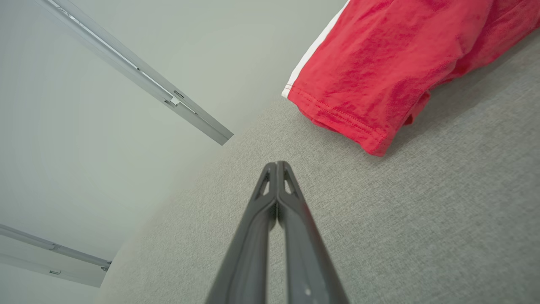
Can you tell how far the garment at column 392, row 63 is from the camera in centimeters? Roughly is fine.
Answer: 16
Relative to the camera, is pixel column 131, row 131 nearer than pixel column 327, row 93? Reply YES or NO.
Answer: NO
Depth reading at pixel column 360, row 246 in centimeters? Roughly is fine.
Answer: 16
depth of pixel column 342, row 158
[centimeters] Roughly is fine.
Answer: 21
